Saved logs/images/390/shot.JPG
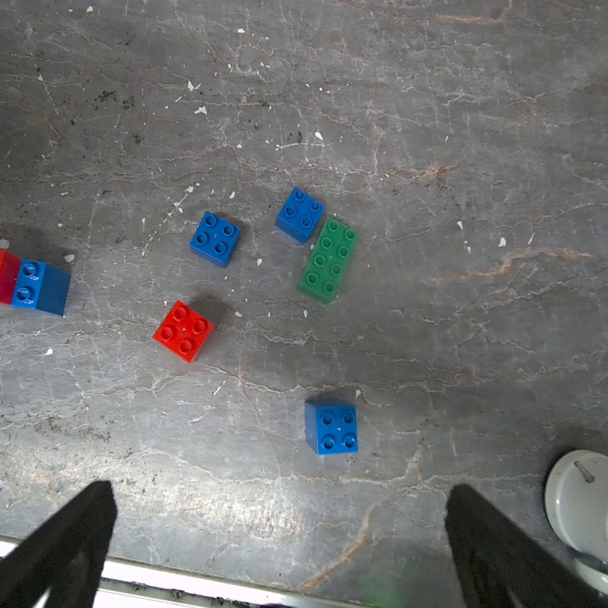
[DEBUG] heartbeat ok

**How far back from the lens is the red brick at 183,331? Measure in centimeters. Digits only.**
24.9

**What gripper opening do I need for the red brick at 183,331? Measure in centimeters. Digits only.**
3.2

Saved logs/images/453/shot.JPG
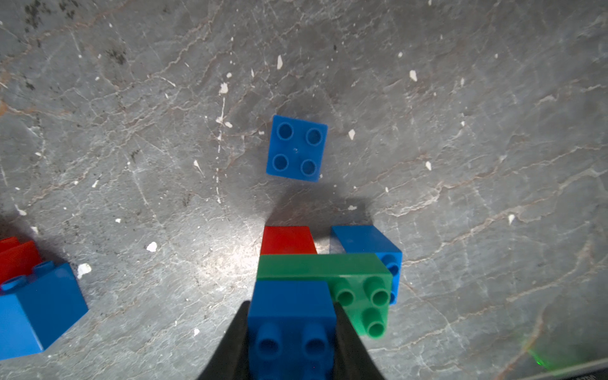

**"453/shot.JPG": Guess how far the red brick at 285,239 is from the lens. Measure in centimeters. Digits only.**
13.0

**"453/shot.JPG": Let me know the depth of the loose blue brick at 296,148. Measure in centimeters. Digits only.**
12.2

